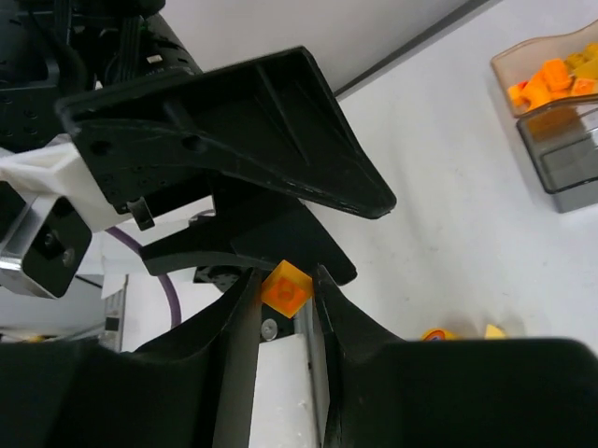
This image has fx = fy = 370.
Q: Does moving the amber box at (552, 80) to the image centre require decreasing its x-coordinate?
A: yes
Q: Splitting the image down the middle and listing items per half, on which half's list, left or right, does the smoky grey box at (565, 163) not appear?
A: left
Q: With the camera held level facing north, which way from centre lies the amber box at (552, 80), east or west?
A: east
